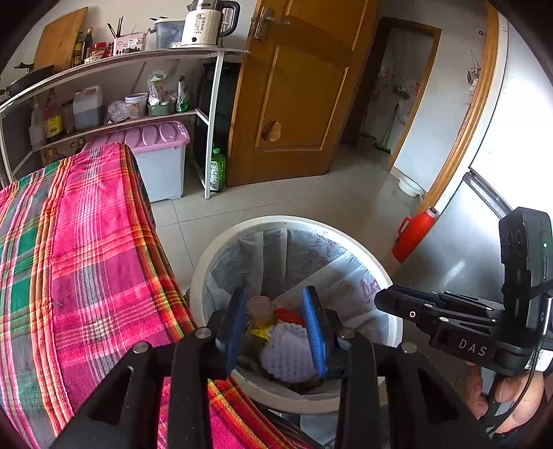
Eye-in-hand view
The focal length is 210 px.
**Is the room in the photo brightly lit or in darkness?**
The room is brightly lit, and most things in it are easy to make out.

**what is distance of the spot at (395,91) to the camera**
227.2 cm

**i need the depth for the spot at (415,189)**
172.5 cm

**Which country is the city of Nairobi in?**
Nairobi is in Kenya.

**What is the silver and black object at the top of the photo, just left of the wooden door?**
It is an electric kettle.

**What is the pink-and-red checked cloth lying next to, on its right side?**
A round white bin

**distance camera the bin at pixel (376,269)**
26.0 cm

